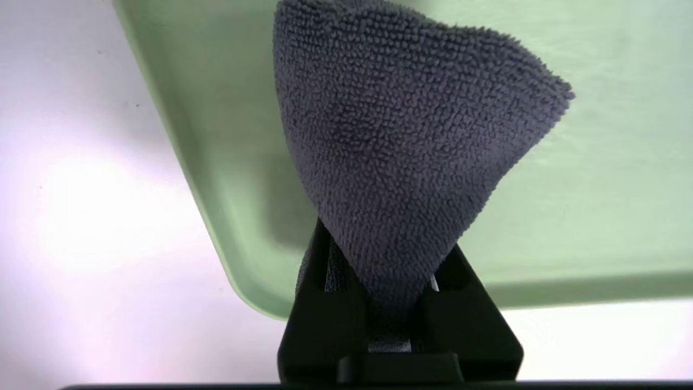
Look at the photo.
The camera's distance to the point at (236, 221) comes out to 161 mm.
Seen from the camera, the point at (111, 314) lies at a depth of 202 mm.
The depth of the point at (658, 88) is 128 mm.
